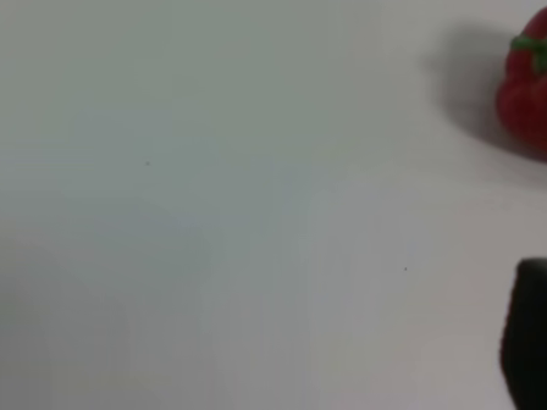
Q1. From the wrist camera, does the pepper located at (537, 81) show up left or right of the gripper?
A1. Right

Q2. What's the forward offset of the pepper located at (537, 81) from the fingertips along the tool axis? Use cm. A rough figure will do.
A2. 25 cm

